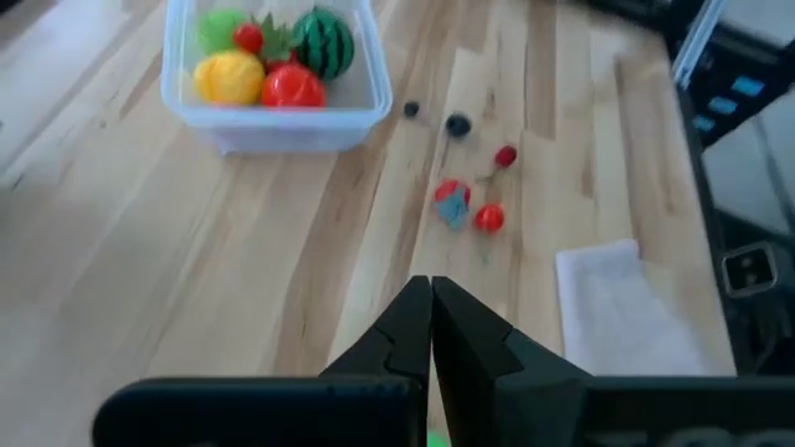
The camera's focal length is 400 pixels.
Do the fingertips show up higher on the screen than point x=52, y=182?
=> No.
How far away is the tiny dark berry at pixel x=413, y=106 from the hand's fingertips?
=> 33.4 cm.
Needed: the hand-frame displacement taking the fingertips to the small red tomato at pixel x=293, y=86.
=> 10.2 cm left, then 5.2 cm up, then 26.3 cm forward.
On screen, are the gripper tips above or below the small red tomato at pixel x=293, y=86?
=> Below.
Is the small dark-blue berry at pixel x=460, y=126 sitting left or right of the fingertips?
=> Right.
